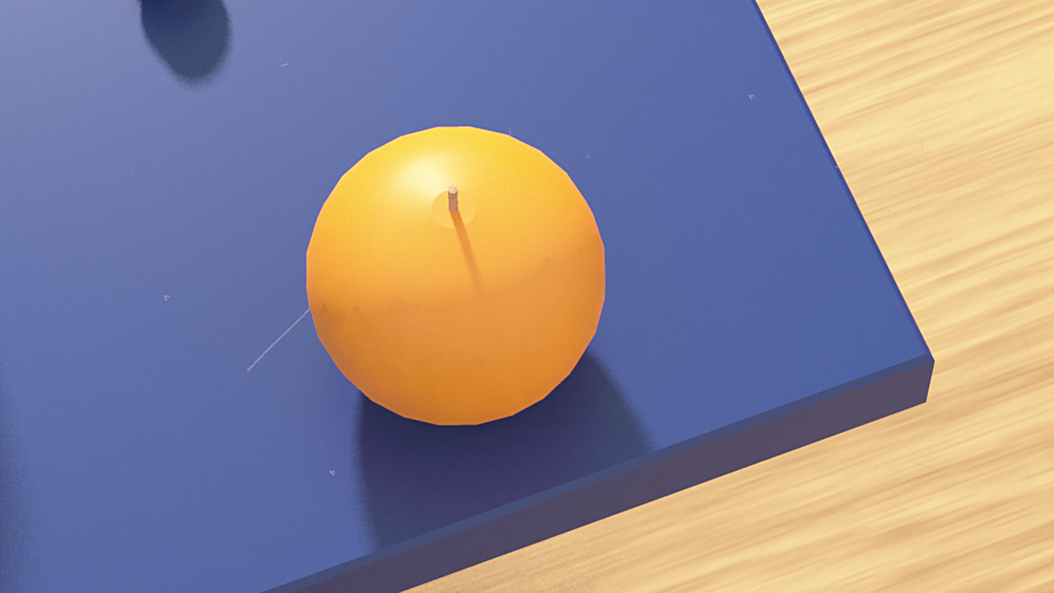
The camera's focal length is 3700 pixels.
<question>Is the spot at column 544, row 391 set back farther from the camera than the spot at column 923, row 19? Reply YES or NO.</question>
<answer>NO</answer>
<question>Find the distance between the spot at column 578, row 20 and the camera. (in meters)</question>
<answer>1.057 m</answer>
<question>Tell me if the spot at column 511, row 336 is nearer to the camera than 1.2 m. Reply YES or NO.</question>
<answer>YES</answer>
<question>Distance from the spot at column 459, row 258 to the spot at column 544, row 391? (in meters)</question>
<answer>0.049 m</answer>
<question>How far into the scene is the spot at column 538, row 72, counting from the camera? (in meters)</question>
<answer>1.049 m</answer>
<question>At what distance from the camera does the spot at column 459, row 258 appear? (in meters)</question>
<answer>0.940 m</answer>
<question>the camera and the spot at column 786, row 310 less than 2 m apart? Reply YES or NO.</question>
<answer>YES</answer>
<question>If you measured straight from the spot at column 511, row 336 to the spot at column 923, row 19 with a ruler, what would you get? (in meters)</question>
<answer>1.112 m</answer>
